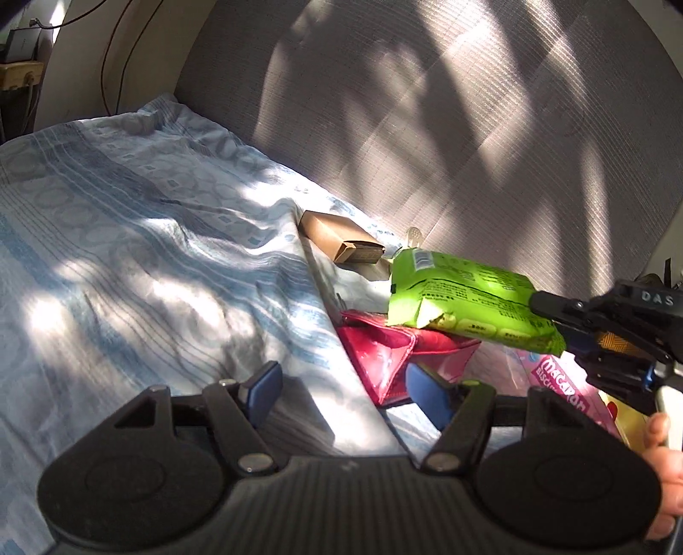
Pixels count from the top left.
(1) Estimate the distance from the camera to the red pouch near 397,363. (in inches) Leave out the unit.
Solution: 7.1
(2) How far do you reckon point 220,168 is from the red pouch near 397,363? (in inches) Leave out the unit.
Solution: 12.1
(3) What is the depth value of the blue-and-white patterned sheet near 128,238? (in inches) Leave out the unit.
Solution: 6.5
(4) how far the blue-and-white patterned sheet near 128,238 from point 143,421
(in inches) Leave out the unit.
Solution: 5.6
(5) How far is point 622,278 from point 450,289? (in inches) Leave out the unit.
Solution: 17.8
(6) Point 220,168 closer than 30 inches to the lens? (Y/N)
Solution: Y
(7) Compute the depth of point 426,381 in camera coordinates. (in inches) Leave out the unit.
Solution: 4.8
